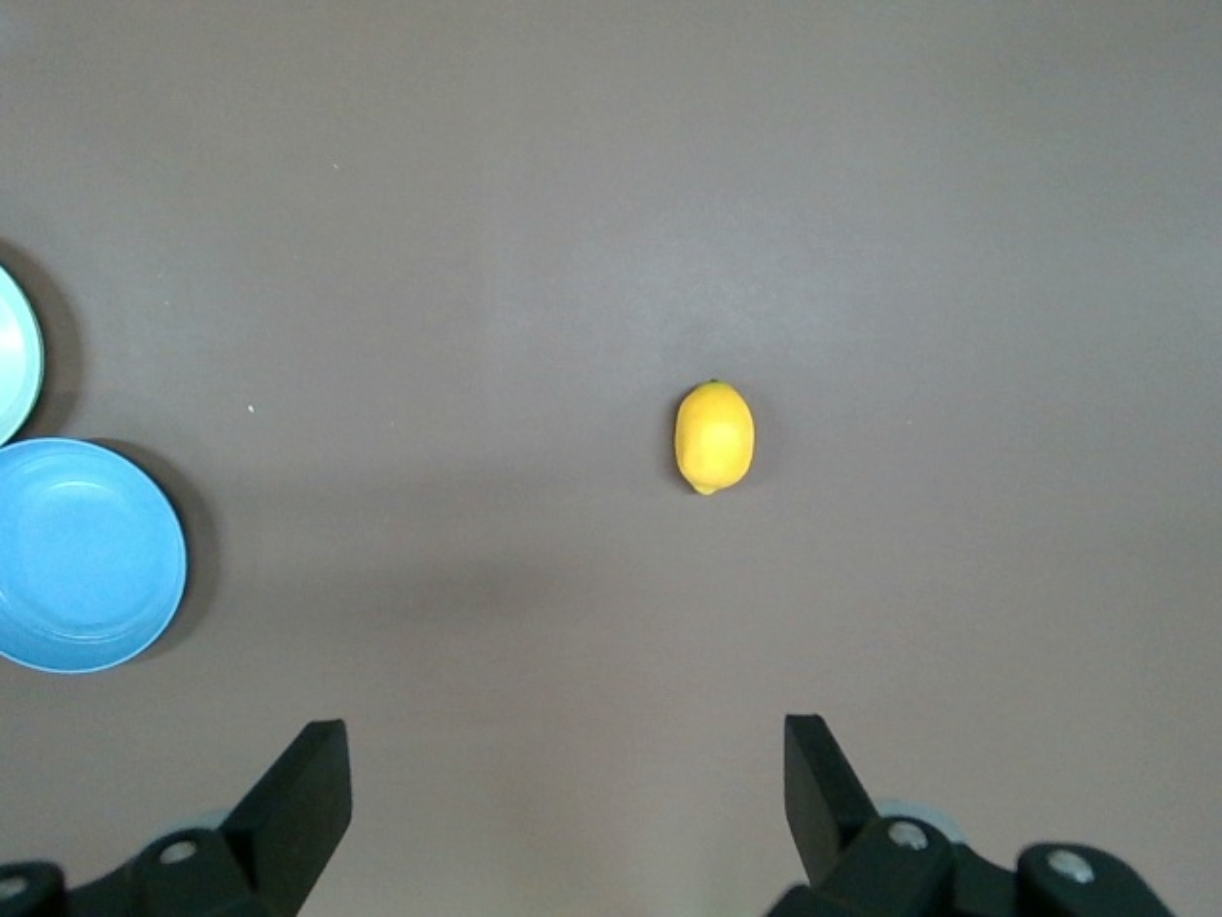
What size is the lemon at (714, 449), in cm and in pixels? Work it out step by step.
Actual size ≈ 8.8 cm
Edge pixels: (714, 381), (714, 491)
Size in the image = 491 − 381 = 110 px
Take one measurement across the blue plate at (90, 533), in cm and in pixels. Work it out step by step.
Actual size ≈ 19.0 cm
Edge pixels: (93, 446), (93, 669)
Size in the image = 669 − 446 = 223 px
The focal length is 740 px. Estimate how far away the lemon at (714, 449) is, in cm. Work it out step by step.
Depth = focal length × actual size / size in the image = 740 × 8.8 / 110 = 59.2 cm
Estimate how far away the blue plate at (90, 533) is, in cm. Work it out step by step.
Depth = focal length × actual size / size in the image = 740 × 19.0 / 223 = 63.0 cm
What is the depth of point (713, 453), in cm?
57.4
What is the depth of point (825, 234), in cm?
61.5
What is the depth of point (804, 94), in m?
0.600
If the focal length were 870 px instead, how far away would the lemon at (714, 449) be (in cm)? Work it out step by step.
Depth = focal length × actual size / size in the image = 870 × 8.8 / 110 = 69.6 cm
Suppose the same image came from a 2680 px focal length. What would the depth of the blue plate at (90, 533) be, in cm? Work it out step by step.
Depth = focal length × actual size / size in the image = 2680 × 19.0 / 223 = 228.3 cm
